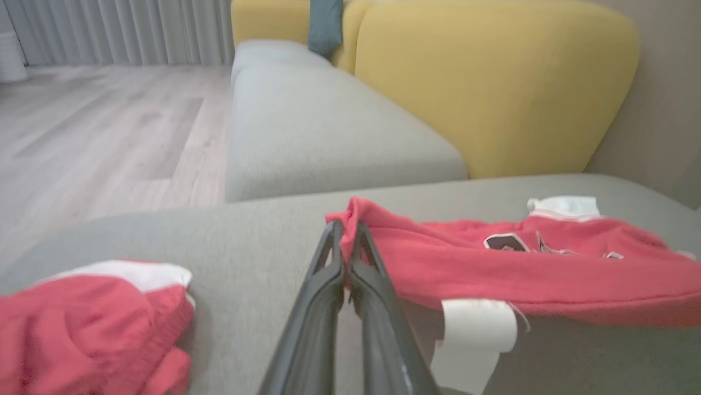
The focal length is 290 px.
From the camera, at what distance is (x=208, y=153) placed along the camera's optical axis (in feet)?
4.399

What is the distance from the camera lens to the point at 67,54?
8.969 feet

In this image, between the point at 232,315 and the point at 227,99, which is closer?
the point at 232,315

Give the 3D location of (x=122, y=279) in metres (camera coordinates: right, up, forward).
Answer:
(-0.202, -0.072, 0.239)

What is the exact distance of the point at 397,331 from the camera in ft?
0.200

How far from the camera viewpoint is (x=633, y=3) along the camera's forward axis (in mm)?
634

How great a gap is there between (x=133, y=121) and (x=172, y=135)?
348mm

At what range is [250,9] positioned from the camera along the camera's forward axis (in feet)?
7.644

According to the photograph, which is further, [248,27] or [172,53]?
[172,53]

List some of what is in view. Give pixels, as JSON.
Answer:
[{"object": "white label", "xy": [476, 332]}]

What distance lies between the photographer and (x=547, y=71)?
570mm

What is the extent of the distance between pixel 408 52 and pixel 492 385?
1.039 m

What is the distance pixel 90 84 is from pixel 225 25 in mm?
1497

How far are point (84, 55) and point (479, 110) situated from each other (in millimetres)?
3917

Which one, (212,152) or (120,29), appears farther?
(120,29)

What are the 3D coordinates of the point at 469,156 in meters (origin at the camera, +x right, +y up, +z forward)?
(0.312, 0.108, 0.748)

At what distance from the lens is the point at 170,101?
6.425 ft

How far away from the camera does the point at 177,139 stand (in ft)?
4.732
